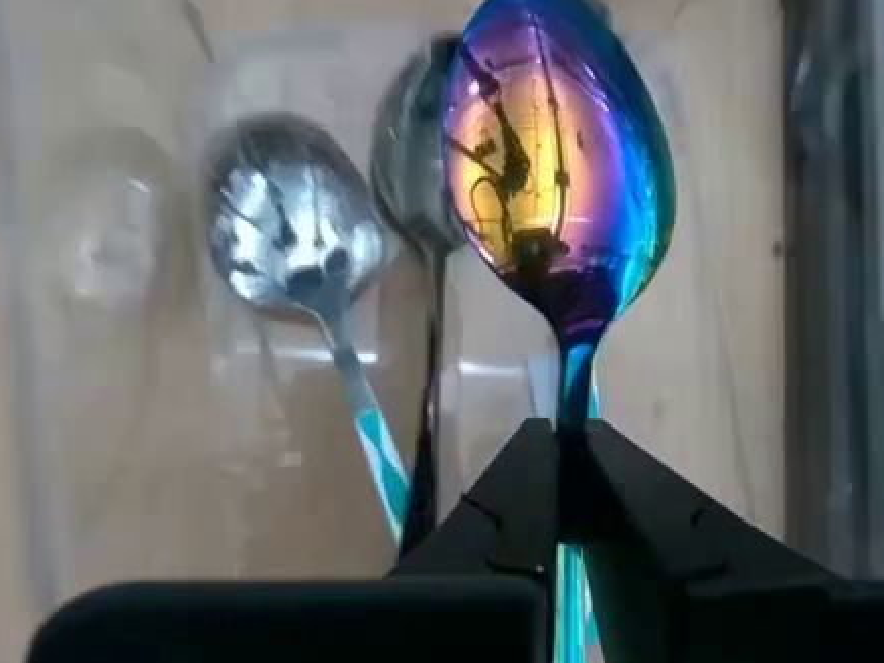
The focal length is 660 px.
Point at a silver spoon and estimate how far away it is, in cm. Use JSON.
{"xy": [407, 178], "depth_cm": 17.6}
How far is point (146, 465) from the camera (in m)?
0.160
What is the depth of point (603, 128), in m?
0.091
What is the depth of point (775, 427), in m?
0.202
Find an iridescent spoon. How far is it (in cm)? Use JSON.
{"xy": [561, 180], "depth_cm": 9.0}
